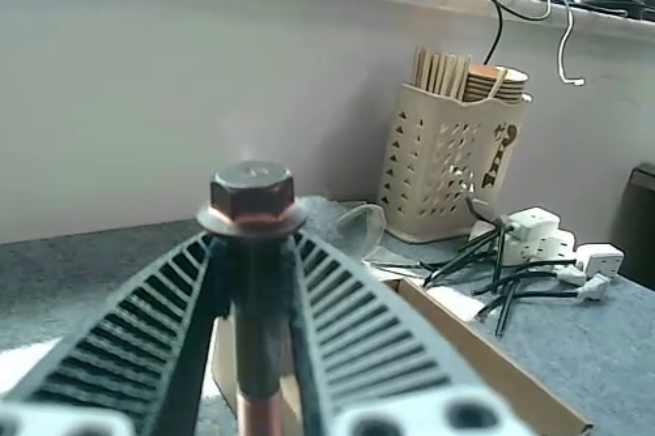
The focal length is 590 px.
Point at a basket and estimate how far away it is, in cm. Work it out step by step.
Pixel: (450, 148)
Edges: (429, 241), (462, 104)
Span in pixels = sqrt((462 - 429)**2 + (241 - 104)**2) = 141 px
Real span ~ 15.2 cm
Distance = focal length * real span / span in pixels = 590 * 15.2 / 141 = 63.6 cm
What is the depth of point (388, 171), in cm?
63.8
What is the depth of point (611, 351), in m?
0.48
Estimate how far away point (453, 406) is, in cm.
7.6
